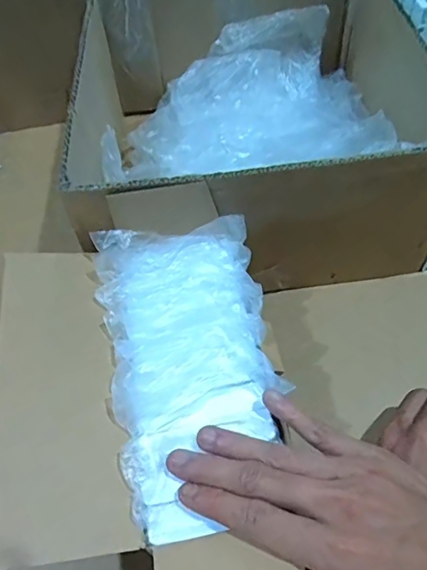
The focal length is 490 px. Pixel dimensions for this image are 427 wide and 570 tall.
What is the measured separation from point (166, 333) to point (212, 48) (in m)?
0.40

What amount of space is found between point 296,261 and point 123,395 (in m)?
0.22

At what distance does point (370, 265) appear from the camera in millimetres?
457

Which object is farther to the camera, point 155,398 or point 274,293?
point 274,293

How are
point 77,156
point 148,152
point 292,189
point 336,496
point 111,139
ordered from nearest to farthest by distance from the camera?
point 336,496 < point 77,156 < point 292,189 < point 111,139 < point 148,152

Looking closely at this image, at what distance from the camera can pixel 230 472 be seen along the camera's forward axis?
26.1 cm

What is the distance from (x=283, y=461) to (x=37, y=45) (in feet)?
1.75

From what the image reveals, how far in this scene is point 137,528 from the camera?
263 mm

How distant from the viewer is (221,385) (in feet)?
1.01

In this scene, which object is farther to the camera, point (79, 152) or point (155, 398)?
point (79, 152)

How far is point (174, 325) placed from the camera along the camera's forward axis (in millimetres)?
333

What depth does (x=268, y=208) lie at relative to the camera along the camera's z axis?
1.448ft

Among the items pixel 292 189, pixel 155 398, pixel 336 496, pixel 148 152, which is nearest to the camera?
pixel 336 496

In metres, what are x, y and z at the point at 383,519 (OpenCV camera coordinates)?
(0.083, 0.115, 0.231)

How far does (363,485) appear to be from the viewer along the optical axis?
0.24 meters

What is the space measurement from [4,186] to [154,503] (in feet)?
1.45

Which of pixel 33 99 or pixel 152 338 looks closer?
pixel 152 338

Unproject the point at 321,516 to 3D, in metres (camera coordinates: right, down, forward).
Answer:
(0.054, 0.116, 0.237)

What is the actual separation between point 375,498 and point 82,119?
0.35 m

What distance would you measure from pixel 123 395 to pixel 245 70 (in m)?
0.42

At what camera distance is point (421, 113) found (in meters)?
0.42

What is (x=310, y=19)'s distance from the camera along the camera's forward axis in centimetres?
57.8

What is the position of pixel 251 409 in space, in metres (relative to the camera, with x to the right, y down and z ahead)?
(0.024, 0.078, 0.301)
